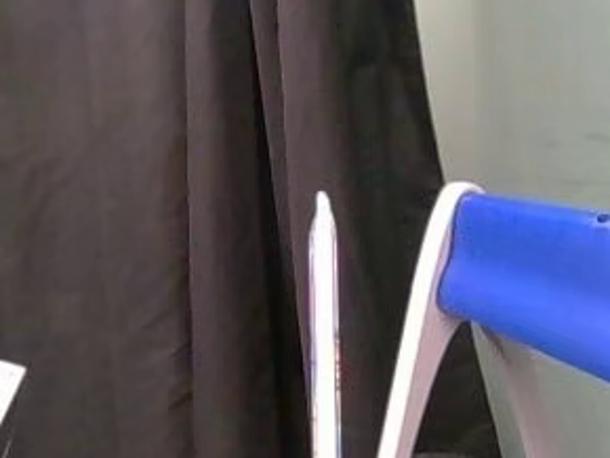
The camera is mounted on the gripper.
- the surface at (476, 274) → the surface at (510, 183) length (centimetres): 70.1
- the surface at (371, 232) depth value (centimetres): 95.4
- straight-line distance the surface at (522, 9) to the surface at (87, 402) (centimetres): 79.0
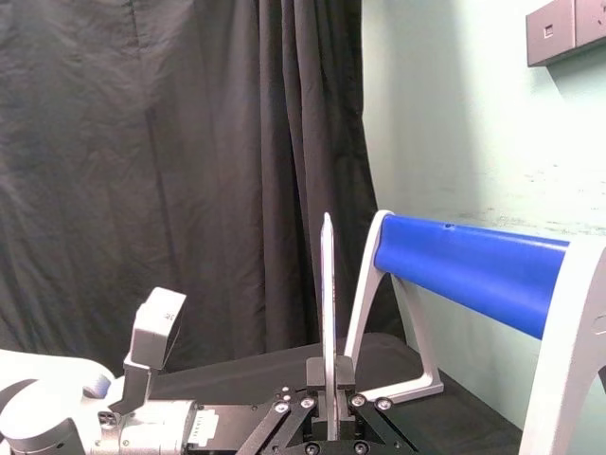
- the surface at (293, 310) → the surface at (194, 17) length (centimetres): 89.0
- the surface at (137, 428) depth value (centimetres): 30.5
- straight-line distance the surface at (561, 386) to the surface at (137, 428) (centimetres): 31.3
